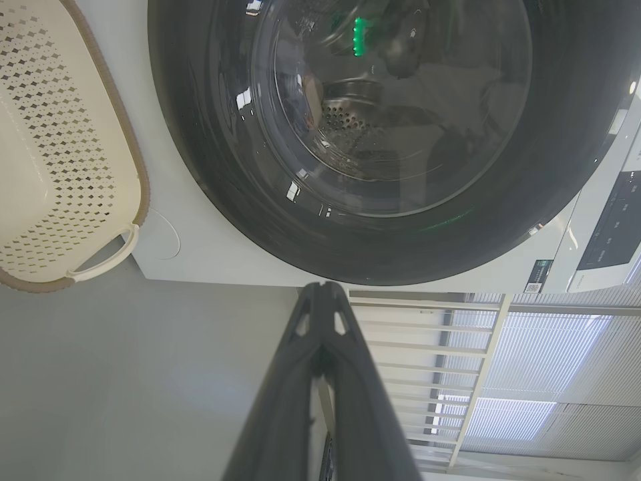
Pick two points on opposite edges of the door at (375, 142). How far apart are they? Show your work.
True span ~ 45.8 cm
Edges: (175, 142), (610, 142)
Span in the image = 610 - 175 = 435 px
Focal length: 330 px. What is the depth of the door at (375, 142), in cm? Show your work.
Distance from the camera = focal length * true span / span in the image = 330 * 45.8 / 435 = 34.7 cm
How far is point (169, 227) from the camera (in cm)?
49.7
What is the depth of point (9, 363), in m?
0.37
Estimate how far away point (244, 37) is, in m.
0.33
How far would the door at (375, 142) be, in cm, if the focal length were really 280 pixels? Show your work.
Distance from the camera = focal length * true span / span in the image = 280 * 45.8 / 435 = 29.5 cm
